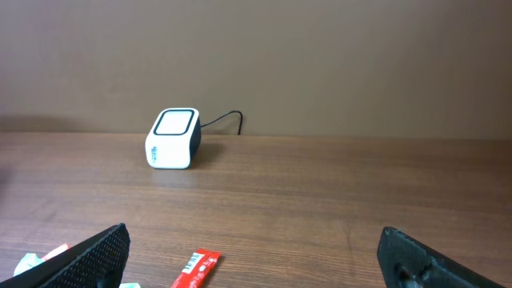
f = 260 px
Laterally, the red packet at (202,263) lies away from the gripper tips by 60 mm to the left.
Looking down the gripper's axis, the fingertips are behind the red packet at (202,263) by 141 mm.
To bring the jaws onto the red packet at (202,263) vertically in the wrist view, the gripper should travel 178 mm down.
